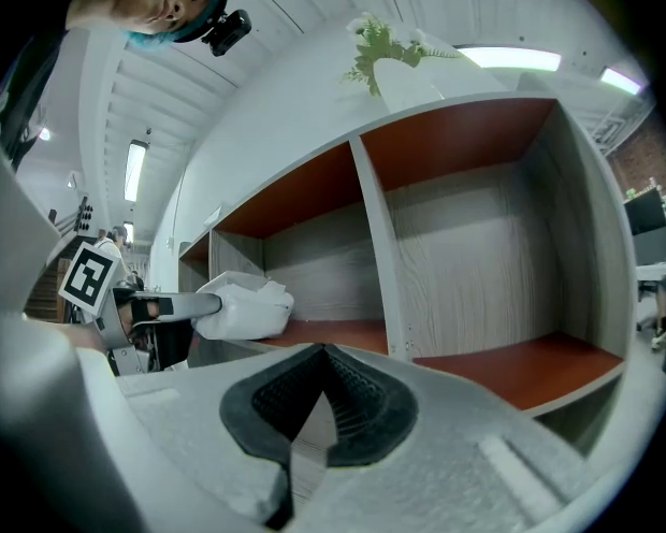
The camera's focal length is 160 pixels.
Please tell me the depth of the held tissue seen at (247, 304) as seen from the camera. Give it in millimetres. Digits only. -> 185
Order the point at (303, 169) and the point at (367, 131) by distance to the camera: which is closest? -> point at (367, 131)
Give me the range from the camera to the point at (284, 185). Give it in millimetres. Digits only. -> 199
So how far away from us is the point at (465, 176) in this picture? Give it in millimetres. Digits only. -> 187
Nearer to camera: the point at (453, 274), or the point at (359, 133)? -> point at (359, 133)
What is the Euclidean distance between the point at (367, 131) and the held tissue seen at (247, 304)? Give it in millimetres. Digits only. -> 234
